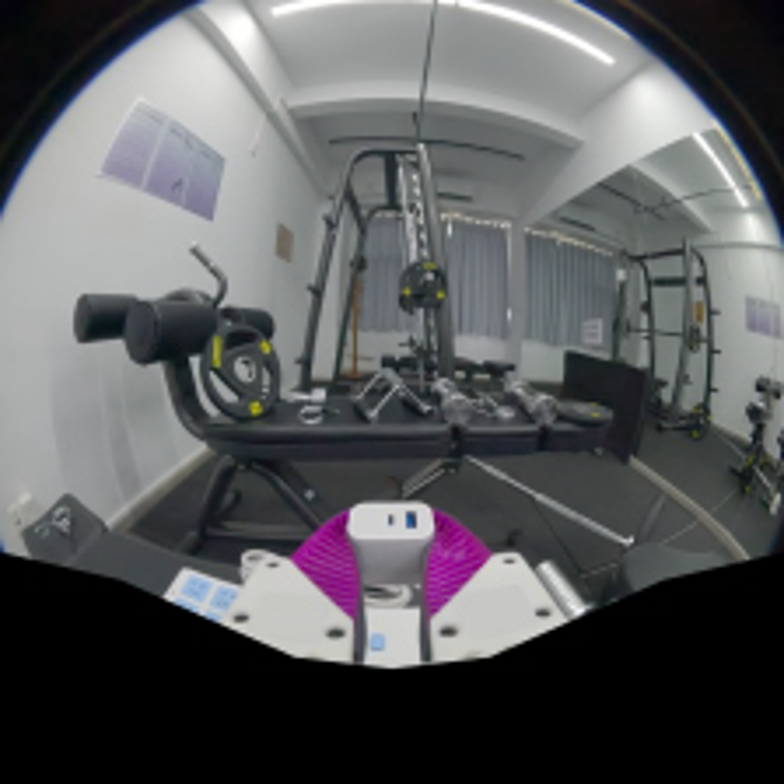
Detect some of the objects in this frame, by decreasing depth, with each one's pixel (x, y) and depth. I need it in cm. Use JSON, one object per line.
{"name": "gray curtain", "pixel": [568, 285], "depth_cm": 415.1}
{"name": "gray curtain", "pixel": [477, 253], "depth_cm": 414.2}
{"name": "black weight plate", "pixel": [421, 285], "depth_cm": 185.9}
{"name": "silver dumbbell", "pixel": [456, 407], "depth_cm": 72.7}
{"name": "black weight plate", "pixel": [239, 355], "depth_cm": 72.5}
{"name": "silver dumbbell", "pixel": [540, 407], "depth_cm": 71.5}
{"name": "black weight plate", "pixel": [593, 414], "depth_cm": 70.4}
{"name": "black weight bench", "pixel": [169, 330], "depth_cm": 51.2}
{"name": "white cable", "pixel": [393, 596], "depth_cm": 27.8}

